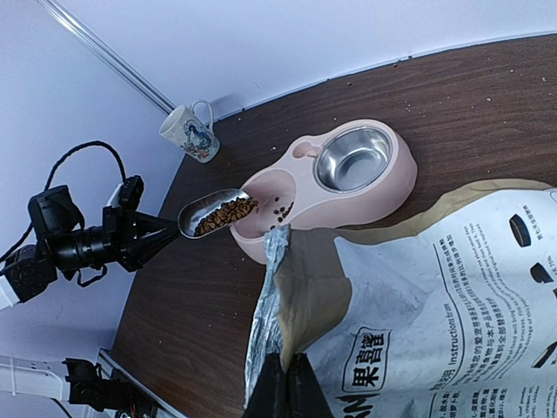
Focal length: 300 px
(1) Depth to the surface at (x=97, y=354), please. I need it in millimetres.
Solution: about 597 mm
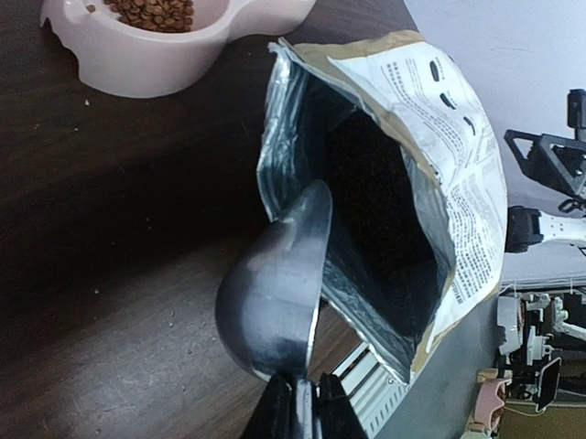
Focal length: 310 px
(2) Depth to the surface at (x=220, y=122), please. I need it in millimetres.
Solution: about 235 mm
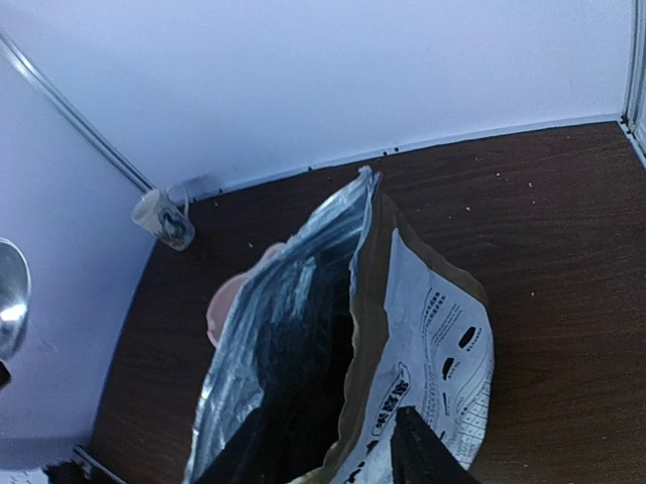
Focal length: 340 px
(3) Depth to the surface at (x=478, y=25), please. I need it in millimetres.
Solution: about 430 mm
